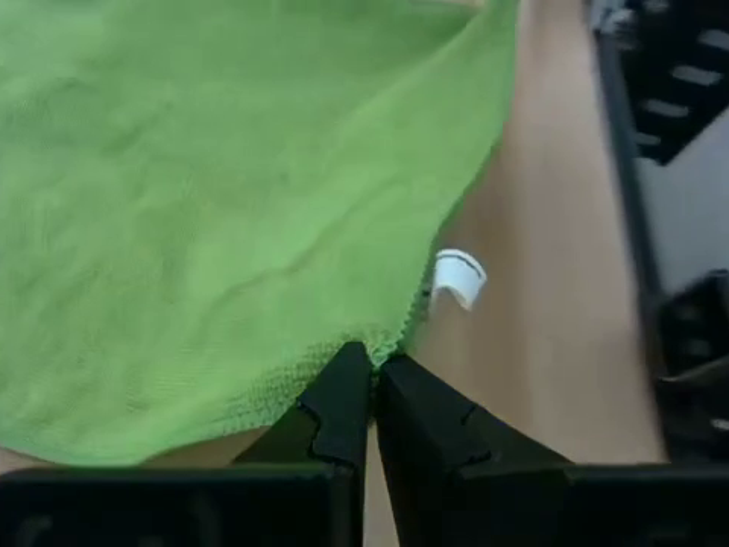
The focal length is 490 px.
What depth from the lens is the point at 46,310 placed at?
19.4cm

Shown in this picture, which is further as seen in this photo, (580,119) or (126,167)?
(580,119)

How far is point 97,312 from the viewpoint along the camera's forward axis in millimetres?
199

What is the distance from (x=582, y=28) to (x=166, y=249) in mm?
408

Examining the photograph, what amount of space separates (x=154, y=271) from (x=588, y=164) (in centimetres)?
28.6

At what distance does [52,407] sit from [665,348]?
0.280m

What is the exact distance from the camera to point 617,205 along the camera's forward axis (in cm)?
32.6

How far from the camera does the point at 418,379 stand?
8.6 centimetres

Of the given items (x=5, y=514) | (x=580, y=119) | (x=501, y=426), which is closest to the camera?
(x=5, y=514)

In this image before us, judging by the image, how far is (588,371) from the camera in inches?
10.30

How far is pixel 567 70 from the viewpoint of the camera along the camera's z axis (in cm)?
39.7

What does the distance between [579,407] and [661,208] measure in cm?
16.0

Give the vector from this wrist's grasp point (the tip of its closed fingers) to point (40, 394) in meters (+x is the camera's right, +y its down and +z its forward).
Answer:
(-0.126, 0.027, 0.069)

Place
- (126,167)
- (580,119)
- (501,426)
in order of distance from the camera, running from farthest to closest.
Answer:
1. (580,119)
2. (126,167)
3. (501,426)

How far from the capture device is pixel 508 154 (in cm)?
33.1

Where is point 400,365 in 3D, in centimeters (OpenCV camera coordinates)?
(0.6, 1.7, 9.3)

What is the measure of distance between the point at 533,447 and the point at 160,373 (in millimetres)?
165

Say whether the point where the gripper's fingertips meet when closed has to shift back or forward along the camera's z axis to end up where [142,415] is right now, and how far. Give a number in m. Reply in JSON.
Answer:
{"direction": "forward", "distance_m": 0.073}

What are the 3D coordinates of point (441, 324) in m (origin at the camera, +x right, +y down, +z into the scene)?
(0.039, 0.026, 0.255)

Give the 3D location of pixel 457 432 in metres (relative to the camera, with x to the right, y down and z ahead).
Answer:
(0.012, 0.021, 0.067)

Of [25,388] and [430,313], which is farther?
[430,313]

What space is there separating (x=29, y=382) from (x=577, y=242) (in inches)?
11.43

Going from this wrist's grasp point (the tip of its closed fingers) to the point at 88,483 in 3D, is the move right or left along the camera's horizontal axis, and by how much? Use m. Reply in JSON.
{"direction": "left", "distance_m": 0.020}

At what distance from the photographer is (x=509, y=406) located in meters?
0.243

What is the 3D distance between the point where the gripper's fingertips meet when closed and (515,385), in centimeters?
16.1

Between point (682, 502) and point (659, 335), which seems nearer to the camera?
point (682, 502)

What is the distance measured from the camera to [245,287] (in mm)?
214
